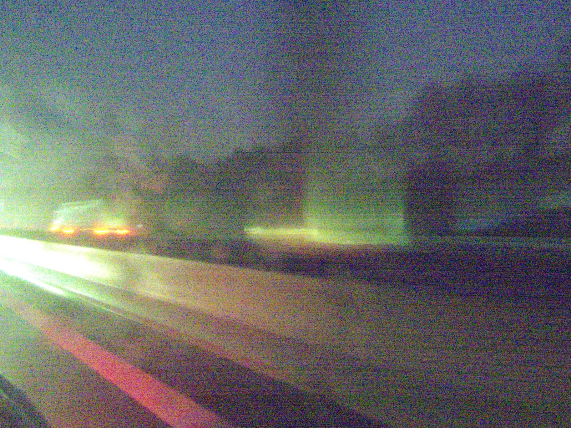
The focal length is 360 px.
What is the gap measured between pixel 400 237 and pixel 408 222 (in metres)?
2.59

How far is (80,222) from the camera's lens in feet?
139

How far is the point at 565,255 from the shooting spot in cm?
375

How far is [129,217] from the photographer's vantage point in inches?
1489

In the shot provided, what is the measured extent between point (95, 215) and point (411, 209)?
32.5 metres

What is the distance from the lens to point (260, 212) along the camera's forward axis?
39.8 meters

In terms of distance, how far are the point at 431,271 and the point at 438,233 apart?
81.8 feet

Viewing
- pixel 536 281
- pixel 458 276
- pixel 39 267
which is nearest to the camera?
pixel 536 281

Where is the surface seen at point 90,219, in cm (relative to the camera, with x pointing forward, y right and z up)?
(4012, -2171, -60)

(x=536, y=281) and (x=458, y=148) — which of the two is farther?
(x=458, y=148)

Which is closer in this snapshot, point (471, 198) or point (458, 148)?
point (471, 198)

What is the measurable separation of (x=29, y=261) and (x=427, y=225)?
25.6 m

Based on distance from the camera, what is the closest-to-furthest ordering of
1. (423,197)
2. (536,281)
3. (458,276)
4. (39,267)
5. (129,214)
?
(536,281) < (458,276) < (39,267) < (423,197) < (129,214)

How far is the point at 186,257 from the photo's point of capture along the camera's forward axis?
8564 mm

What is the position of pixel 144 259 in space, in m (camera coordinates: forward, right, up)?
(9.81, -3.84, -1.19)

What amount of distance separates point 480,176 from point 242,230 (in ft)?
83.3

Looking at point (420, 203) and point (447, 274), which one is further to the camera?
point (420, 203)

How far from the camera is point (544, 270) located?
385cm

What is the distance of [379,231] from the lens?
29.6 m

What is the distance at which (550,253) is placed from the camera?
12.6 ft

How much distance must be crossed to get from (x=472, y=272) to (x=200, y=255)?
5761 mm

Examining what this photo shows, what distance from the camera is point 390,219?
29.0m

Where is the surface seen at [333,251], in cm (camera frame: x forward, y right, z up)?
(446, 60, -46)
